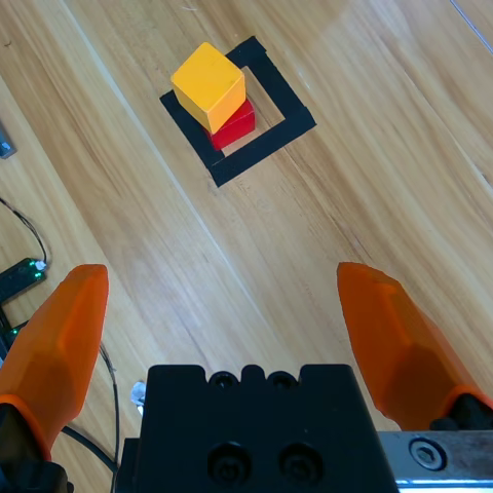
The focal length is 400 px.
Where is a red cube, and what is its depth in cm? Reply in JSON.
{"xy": [240, 123], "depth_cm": 33.1}
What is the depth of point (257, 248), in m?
0.35
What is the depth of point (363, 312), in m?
0.13
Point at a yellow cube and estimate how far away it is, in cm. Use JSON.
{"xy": [209, 82], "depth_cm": 28.3}
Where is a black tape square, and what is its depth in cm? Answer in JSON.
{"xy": [250, 55], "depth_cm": 36.4}
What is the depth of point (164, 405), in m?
0.07
